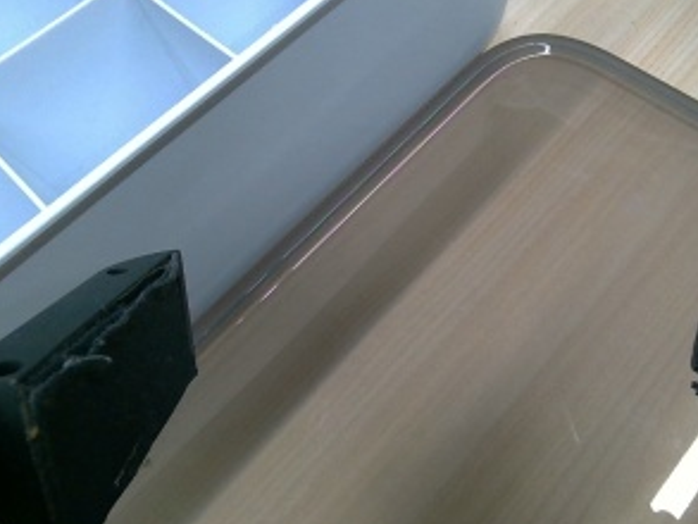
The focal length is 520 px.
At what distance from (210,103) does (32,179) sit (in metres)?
0.10

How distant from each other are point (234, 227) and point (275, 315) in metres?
0.04

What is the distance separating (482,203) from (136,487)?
0.14m

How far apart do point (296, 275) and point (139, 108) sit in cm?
8.5

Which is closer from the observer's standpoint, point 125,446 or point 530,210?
point 125,446

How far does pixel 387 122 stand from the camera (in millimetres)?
178

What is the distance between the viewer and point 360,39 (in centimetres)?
13.7

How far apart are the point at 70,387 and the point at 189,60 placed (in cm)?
13.7

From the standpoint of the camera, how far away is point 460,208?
175 mm

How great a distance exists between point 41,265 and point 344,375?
0.278ft

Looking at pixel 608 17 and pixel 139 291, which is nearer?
pixel 139 291

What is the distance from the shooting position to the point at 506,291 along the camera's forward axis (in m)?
0.16

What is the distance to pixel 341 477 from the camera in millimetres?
147

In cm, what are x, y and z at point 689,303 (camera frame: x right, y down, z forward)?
(10.5, 1.3, 14.8)

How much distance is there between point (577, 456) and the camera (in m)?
0.14

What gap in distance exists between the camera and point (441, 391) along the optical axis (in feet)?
0.50

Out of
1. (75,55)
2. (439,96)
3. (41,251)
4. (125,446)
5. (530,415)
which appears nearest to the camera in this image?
(125,446)

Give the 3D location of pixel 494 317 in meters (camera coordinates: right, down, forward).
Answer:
(0.046, 0.018, 0.158)

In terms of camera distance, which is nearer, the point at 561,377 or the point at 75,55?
the point at 561,377

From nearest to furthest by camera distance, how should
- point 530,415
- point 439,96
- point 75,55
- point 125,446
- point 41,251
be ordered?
point 125,446 → point 41,251 → point 530,415 → point 75,55 → point 439,96

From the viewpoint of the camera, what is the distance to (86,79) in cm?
17.6

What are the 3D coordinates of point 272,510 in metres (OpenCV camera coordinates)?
(-0.021, 0.070, 0.147)

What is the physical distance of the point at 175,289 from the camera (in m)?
0.08
